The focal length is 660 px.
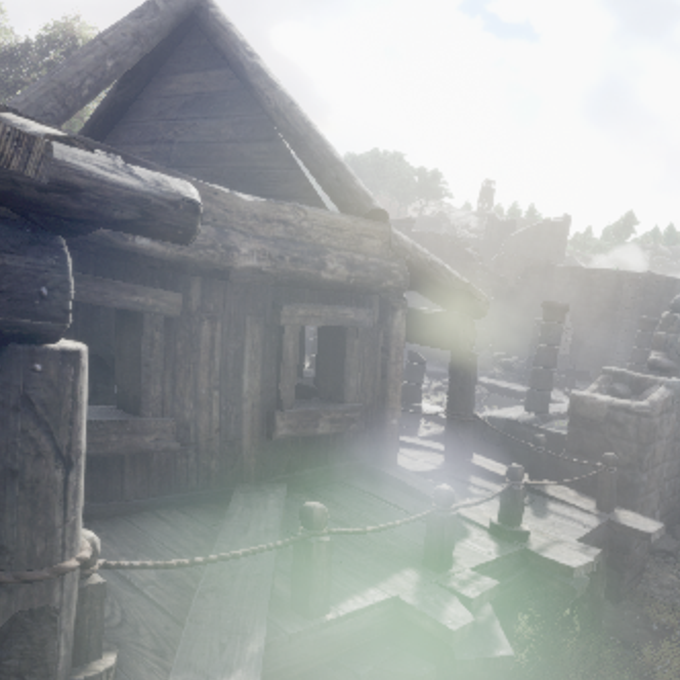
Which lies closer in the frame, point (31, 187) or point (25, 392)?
point (31, 187)

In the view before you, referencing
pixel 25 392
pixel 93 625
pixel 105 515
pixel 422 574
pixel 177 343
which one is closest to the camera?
pixel 25 392

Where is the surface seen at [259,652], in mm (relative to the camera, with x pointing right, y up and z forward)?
(-465, -1886, 3943)

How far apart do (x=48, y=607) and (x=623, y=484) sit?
8.72 m

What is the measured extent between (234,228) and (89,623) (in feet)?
12.8

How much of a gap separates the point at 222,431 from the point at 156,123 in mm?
6611

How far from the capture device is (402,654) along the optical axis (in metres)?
5.01

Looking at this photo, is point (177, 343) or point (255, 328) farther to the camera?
point (255, 328)

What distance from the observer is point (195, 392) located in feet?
21.2

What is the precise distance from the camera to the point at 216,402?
21.6 ft

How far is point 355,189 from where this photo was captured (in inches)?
311

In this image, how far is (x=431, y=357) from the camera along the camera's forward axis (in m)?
36.2

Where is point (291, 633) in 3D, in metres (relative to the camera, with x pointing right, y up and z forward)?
(-0.30, -1.95, 4.31)

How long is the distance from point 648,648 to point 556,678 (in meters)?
1.80

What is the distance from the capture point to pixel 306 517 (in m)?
4.56

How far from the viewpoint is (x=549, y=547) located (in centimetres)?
659

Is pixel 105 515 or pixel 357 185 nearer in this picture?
pixel 105 515

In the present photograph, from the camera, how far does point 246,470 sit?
687 cm

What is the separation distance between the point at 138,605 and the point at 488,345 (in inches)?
1231

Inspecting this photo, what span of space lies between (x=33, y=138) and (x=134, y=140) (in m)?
10.3

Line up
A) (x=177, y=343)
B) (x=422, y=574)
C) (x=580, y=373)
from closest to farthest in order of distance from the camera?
1. (x=422, y=574)
2. (x=177, y=343)
3. (x=580, y=373)

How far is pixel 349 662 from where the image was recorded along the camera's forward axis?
16.0ft

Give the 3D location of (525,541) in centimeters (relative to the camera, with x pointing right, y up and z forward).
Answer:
(200, -217, 666)
